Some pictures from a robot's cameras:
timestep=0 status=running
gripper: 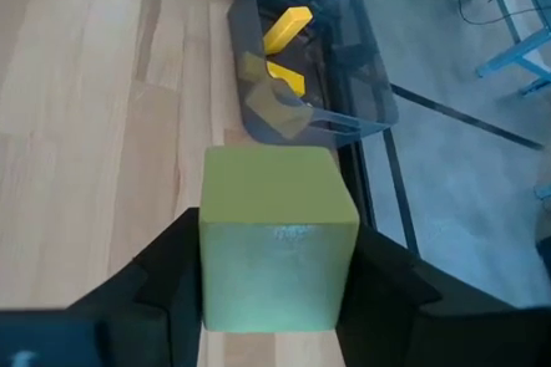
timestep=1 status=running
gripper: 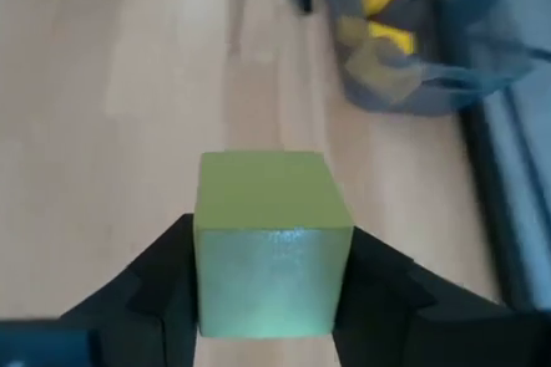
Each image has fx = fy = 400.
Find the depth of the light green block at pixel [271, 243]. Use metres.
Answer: approximately 0.080 metres
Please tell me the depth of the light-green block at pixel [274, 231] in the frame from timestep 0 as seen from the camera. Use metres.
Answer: approximately 0.079 metres
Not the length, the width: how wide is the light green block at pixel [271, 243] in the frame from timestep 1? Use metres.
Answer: approximately 0.031 metres
